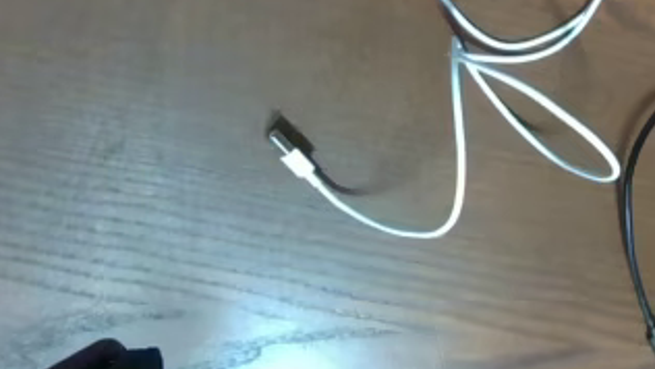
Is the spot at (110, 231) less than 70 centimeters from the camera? Yes
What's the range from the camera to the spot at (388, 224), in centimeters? Approximately 34.6 centimeters.
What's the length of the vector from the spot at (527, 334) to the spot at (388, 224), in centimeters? Around 10.4 centimeters, point to point.
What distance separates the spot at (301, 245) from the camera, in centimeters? About 34.4 centimeters from the camera.
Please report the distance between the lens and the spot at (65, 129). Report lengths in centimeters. Maybe 32.1 centimeters.
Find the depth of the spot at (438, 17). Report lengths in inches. Depth: 12.7 inches.
